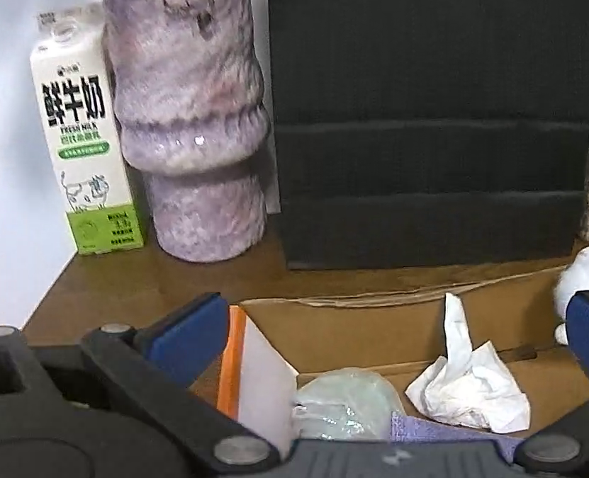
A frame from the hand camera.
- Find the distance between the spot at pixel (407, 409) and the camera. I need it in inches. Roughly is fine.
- 12in
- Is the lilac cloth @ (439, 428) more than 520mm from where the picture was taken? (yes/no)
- no
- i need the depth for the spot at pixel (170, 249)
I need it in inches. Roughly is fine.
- 19in
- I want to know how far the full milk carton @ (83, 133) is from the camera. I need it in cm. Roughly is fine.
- 45cm
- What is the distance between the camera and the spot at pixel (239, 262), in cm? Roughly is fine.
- 48cm
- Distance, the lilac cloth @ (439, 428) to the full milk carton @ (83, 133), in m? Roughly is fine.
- 0.38m
